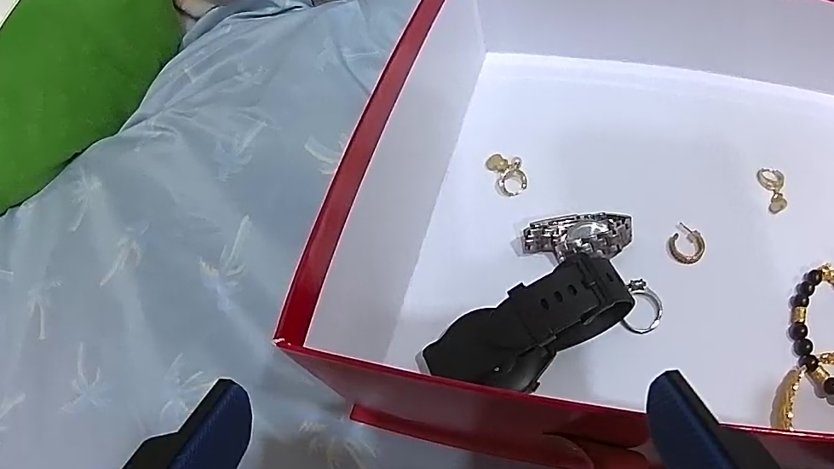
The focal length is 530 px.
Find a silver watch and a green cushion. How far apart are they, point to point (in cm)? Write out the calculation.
Silver watch: at (598, 235), depth ≈ 23.8 cm
Green cushion: at (68, 66), depth ≈ 36.2 cm
Difference in the image plane ≈ 43.2 cm
Depth difference = 36.2 - 23.8 = 12.4 cm
Distance = √(difference in the image plane² + depth difference²) = √(43.2² + 12.4²) = 44.9 cm
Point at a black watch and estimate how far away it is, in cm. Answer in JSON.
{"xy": [509, 344], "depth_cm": 20.4}
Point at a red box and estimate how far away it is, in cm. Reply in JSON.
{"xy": [646, 74], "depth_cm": 30.1}
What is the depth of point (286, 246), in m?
0.286
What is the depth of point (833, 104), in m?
0.264
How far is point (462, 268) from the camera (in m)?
0.256
